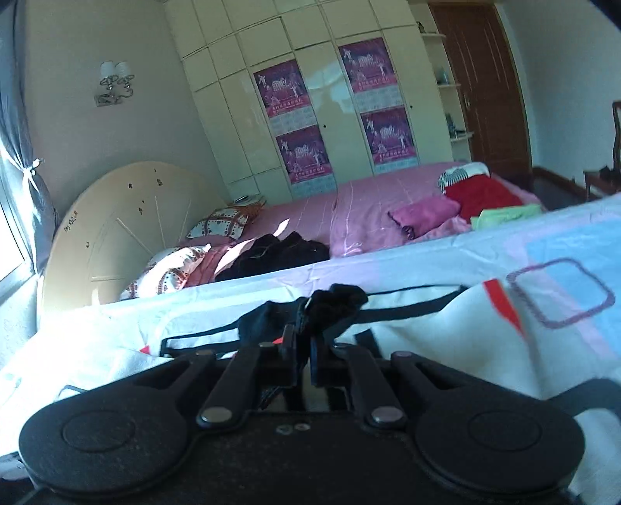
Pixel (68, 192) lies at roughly 40 inches from the camera.
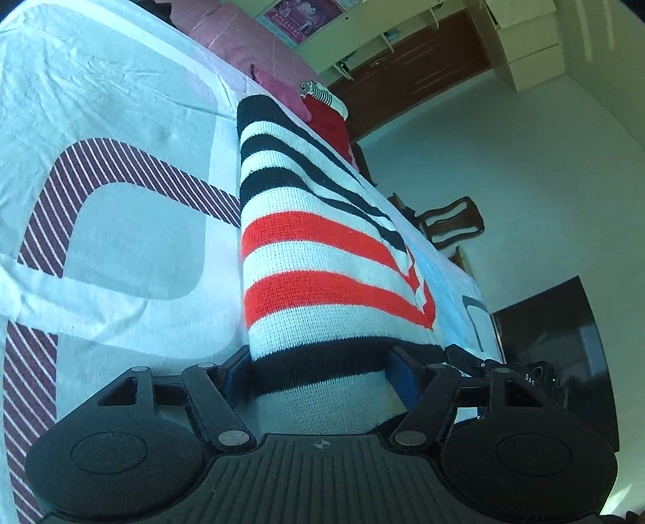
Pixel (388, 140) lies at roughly 124 inches from the camera.
